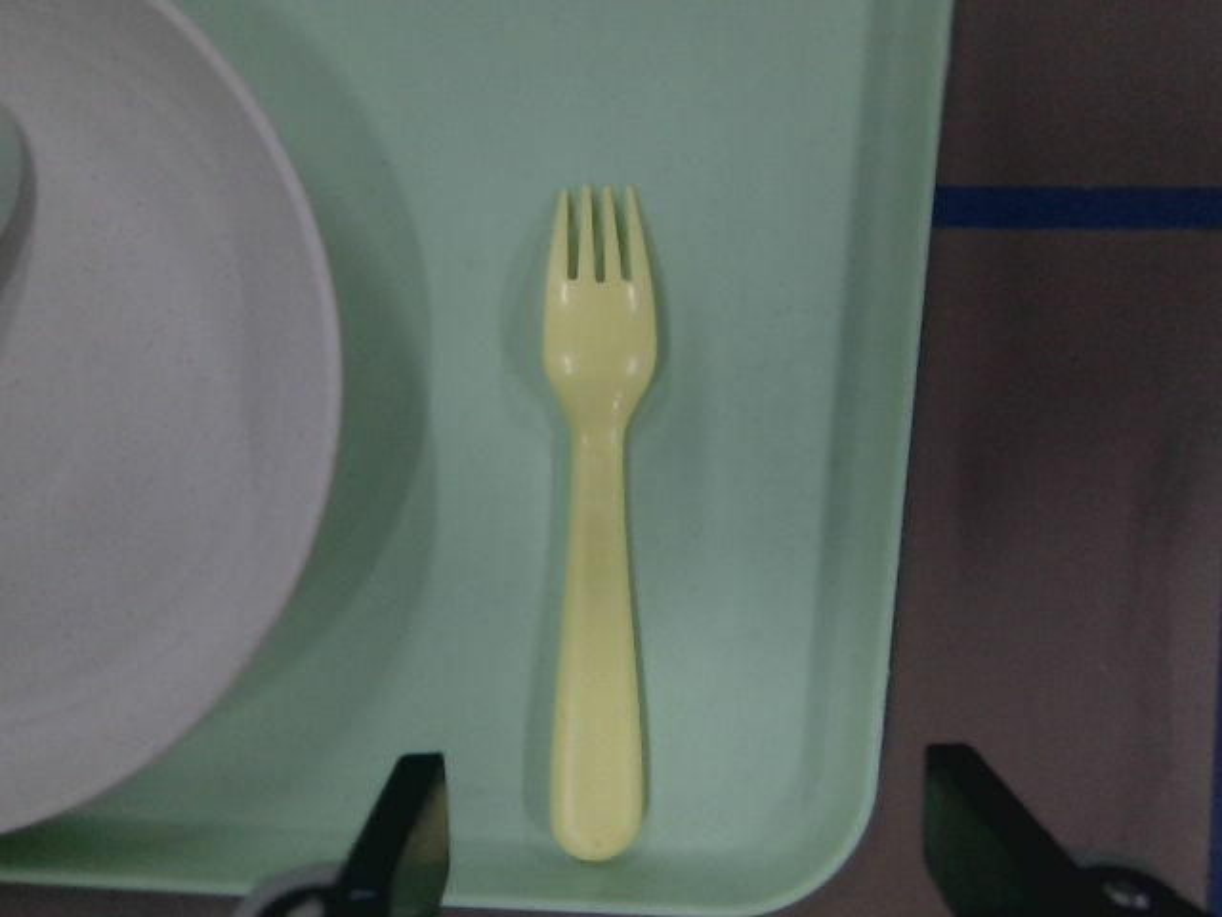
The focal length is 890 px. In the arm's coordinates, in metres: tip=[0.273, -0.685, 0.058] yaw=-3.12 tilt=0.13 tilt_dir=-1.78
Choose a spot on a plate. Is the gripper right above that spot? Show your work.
Plate: pixel (172, 333)
Spot straight below the gripper: (661, 709)
Gap right in the picture ~ -0.110 m
Gap up in the picture ~ 0.089 m
Picture right, in the arm's axes = (cos(yaw), sin(yaw)) = (cos(-3.12), sin(-3.12)) = (-1.000, -0.022)
Picture up, in the arm's axes = (-sin(yaw), cos(yaw)) = (0.022, -1.000)
Move = gap right * picture right + gap up * picture up = -0.110 * (-1.000, -0.022) + 0.089 * (0.022, -1.000) = (0.112, -0.087) m
Goal = tip + move = (0.273, -0.685) + (0.112, -0.087) = (0.385, -0.772) m
Length of the move = sqrt(0.112**2 + (-0.087)**2) = 0.142 m
Lined up (within 0.02 m)? 0.142 >= 0.02, so no
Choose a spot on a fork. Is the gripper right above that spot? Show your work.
Fork: pixel (600, 335)
Spot straight below the gripper: (661, 709)
Gap right in the picture ~ -0.013 m
Gap up in the picture ~ 0.086 m
Picture right, in the arm's axes = (cos(yaw), sin(yaw)) = (cos(-3.12), sin(-3.12)) = (-1.000, -0.022)
Picture up, in the arm's axes = (-sin(yaw), cos(yaw)) = (0.022, -1.000)
Move = gap right * picture right + gap up * picture up = -0.013 * (-1.000, -0.022) + 0.086 * (0.022, -1.000) = (0.015, -0.086) m
Goal = tip + move = (0.273, -0.685) + (0.015, -0.086) = (0.288, -0.771) m
Length of the move = sqrt(0.015**2 + (-0.086)**2) = 0.087 m
Lined up (within 0.02 m)? 0.087 >= 0.02, so no
